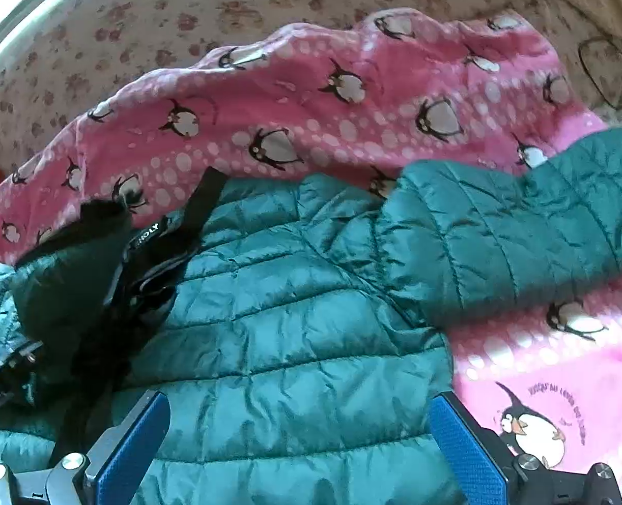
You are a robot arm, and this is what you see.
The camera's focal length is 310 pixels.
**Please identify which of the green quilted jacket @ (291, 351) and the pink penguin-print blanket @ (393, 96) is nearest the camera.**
The nearer one is the green quilted jacket.

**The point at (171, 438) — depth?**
Roughly 5.1 inches from the viewpoint.

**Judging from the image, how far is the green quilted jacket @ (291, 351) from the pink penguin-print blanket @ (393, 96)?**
My estimate is 11.4 inches.

